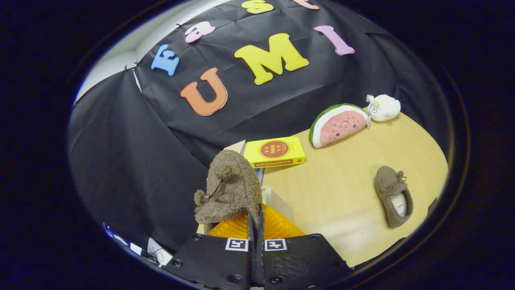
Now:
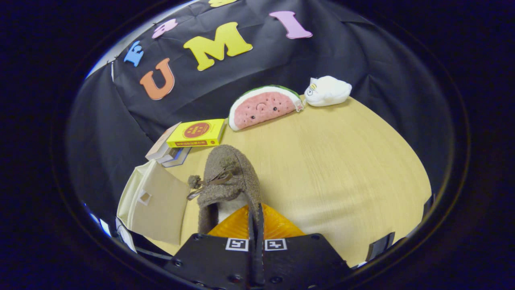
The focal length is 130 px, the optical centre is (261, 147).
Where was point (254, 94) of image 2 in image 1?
[336, 112]
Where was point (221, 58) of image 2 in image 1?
[280, 72]
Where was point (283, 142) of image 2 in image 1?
[371, 155]
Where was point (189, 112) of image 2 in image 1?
[247, 129]
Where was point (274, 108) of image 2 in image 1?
[354, 126]
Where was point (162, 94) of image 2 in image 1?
[213, 109]
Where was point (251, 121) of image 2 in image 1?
[335, 138]
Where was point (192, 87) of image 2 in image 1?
[250, 102]
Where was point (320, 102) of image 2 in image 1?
[382, 118]
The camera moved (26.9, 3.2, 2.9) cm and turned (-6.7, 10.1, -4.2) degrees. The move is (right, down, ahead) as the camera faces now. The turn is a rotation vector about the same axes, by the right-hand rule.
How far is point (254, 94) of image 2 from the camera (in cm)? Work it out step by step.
Match in image 1: (336, 112)
Lens distortion: too large to triangulate
Depth ≈ 44.2 cm
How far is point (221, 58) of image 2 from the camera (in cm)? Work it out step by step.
Match in image 1: (280, 72)
Lens distortion: too large to triangulate
Depth ≈ 53.5 cm
